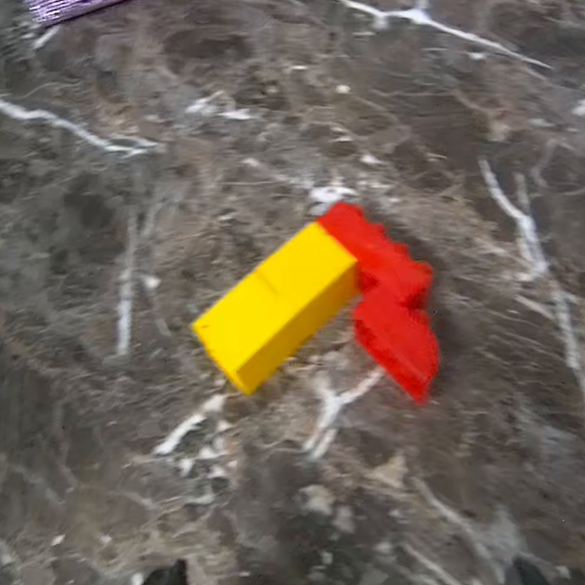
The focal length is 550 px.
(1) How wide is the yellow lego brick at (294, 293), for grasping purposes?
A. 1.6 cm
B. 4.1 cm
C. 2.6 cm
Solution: B.
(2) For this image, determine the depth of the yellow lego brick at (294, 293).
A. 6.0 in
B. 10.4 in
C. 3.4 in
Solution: B.
